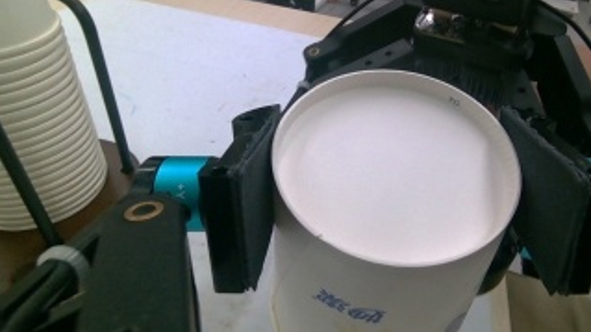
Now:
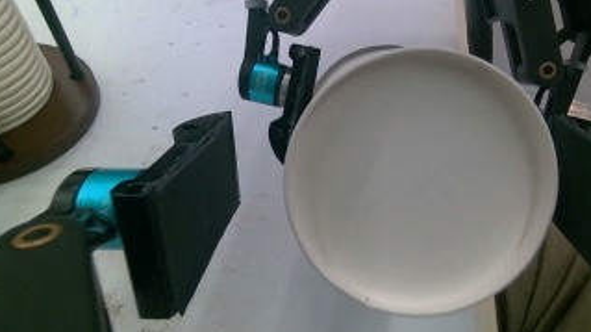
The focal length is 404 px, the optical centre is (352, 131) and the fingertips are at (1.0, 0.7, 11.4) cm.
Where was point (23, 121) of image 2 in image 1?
[75, 211]
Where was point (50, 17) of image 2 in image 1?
[114, 118]
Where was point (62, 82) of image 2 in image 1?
[114, 176]
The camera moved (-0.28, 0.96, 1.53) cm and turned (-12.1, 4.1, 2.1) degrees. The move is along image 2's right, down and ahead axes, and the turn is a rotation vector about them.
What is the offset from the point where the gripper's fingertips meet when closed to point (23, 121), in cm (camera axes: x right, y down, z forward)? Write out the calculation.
Match in image 1: (75, 211)
Lens distortion: small
Without the rotation = (75, 211) rotated by (12.1, -4.1, -2.1) degrees = (39, 137)
Disparity in x = 39 − 23 = 16 px
Pixels from centre = 39 − 352 = -313 px
Depth = (focal length × move right − pixels from centre × move ahead) / disparity = (404 × (-0.28) − (-313) × 1.53) / 16 = (-113.12 − (-478.89)) / 16 = 365.77 / 16 = 22.9 cm
Right of the camera ≈ -18.9 cm
Down from the camera ≈ -0.6 cm
Offset = (right, down, depth) − fingertips = (-18.9, -0.6, 22.9) − (1.0, 0.7, 11.4) = (-19.9, -1.3, 11.5) cm
Between the fingers? no
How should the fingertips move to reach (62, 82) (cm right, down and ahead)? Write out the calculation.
Match in image 1: (114, 176)
Lens distortion: small, but the parallax is too slight for a reliable depth
Depth ≈ 24.6 cm
Right of the camera ≈ -17.9 cm
Down from the camera ≈ -3.0 cm
Offset = (right, down, depth) − fingertips = (-17.9, -3.0, 24.6) − (1.0, 0.7, 11.4) = (-18.9, -3.7, 13.2) cm
Between the fingers? no
